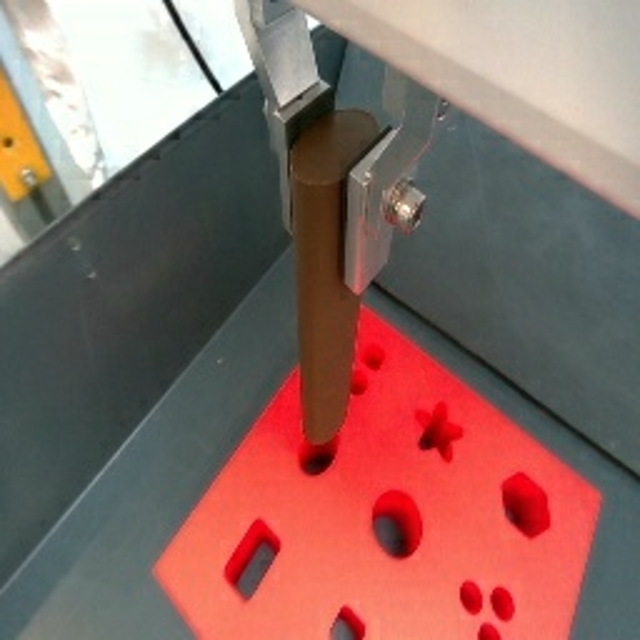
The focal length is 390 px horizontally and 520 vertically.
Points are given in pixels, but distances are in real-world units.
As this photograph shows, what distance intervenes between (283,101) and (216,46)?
0.296m

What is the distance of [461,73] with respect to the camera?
71 millimetres

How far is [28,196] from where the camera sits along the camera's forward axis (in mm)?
292

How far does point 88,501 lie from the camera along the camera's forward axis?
32.5cm

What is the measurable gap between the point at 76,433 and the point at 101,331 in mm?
66

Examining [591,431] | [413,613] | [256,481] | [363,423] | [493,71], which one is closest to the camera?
[493,71]

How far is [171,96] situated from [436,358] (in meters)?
0.314

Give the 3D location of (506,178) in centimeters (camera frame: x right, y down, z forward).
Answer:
(18.3, -10.0, 36.6)

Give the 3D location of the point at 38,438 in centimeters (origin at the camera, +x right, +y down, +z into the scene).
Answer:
(-20.5, 6.7, 28.9)

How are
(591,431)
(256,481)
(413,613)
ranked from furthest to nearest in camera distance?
1. (591,431)
2. (256,481)
3. (413,613)

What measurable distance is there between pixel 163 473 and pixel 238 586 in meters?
0.101

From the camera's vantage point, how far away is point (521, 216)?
14.25 inches

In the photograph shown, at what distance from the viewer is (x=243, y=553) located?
0.919 ft

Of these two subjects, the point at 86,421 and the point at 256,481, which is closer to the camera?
the point at 256,481

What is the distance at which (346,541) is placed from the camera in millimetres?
268

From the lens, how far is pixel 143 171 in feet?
0.994

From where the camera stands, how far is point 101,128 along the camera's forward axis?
318 millimetres

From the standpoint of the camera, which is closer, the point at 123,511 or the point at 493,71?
the point at 493,71

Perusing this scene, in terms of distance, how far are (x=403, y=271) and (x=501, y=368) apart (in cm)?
12.1

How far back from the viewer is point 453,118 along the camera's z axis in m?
0.385

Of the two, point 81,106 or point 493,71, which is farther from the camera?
point 81,106

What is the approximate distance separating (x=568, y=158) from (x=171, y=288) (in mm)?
332

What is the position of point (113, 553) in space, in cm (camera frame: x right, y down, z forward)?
(-15.8, 14.0, 30.7)
